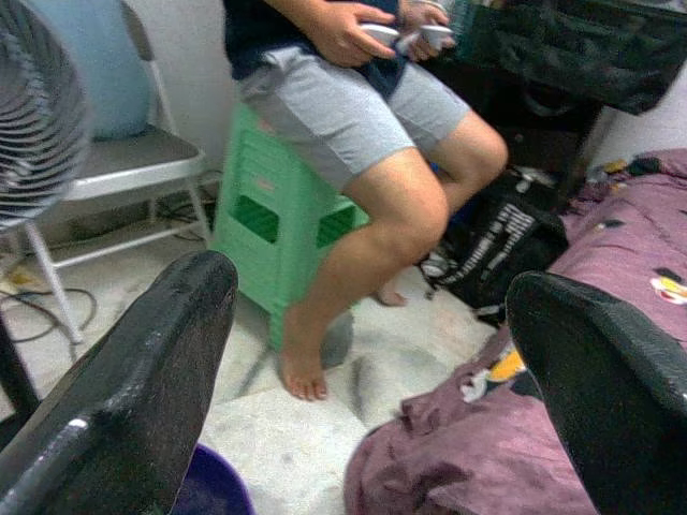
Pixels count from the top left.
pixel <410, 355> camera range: 45.1 inches
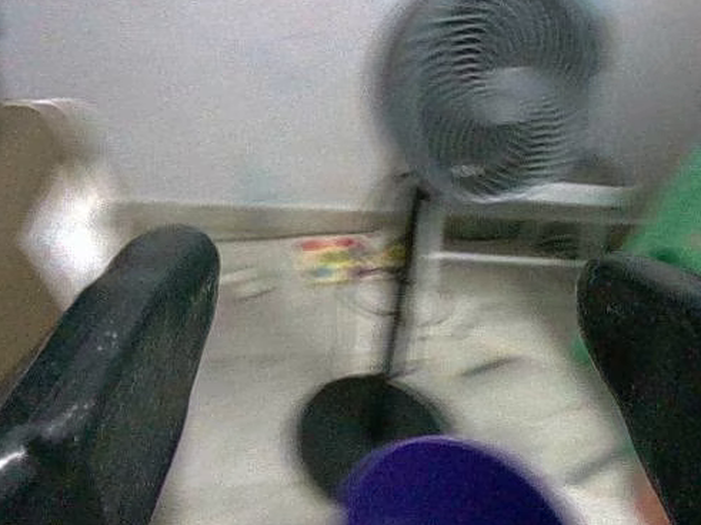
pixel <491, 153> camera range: 24.9 inches
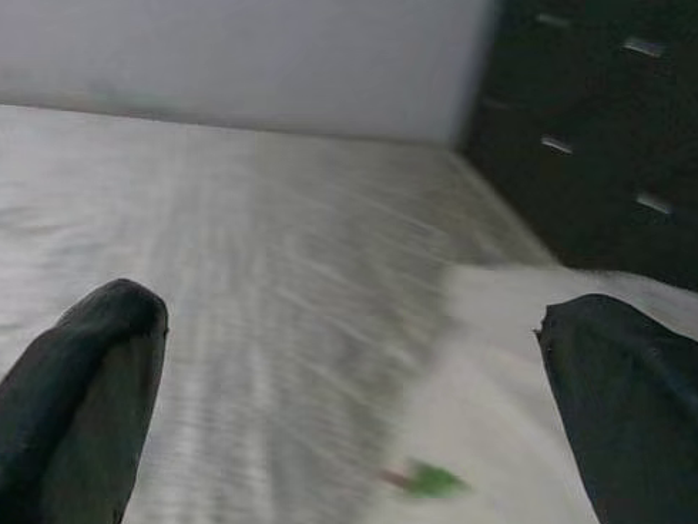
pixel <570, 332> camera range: 3.8 inches
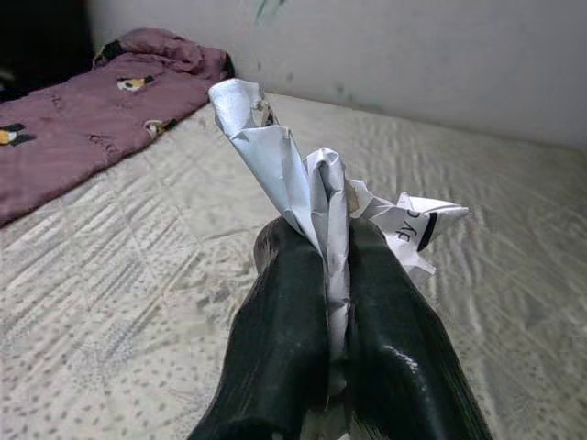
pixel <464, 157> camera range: 41.5 inches
